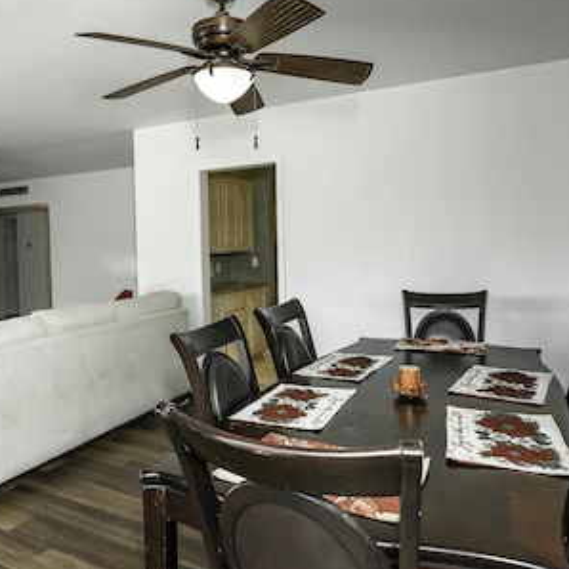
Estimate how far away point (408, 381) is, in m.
1.74
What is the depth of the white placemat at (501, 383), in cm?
188.0
